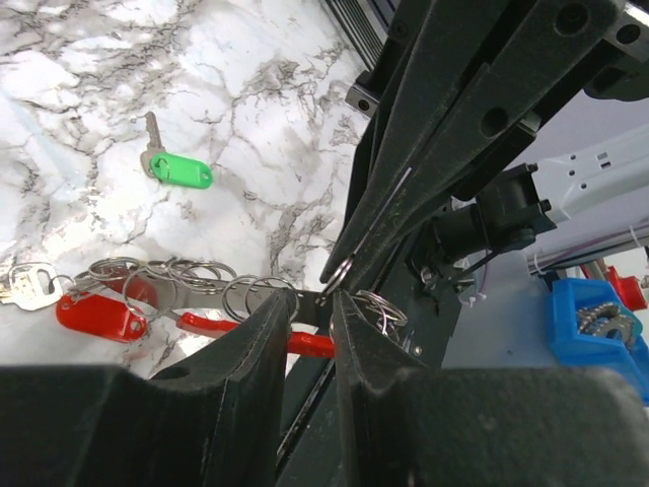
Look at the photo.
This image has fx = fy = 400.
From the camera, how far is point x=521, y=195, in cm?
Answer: It's roughly 44.3 cm from the lens.
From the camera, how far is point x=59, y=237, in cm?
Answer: It's roughly 22.3 cm from the lens.
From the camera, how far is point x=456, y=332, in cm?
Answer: It's roughly 50.9 cm from the lens.
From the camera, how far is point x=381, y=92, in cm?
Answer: It's roughly 18.7 cm from the lens.
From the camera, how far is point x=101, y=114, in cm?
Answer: It's roughly 26.4 cm from the lens.
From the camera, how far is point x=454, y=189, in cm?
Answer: It's roughly 18.2 cm from the lens.
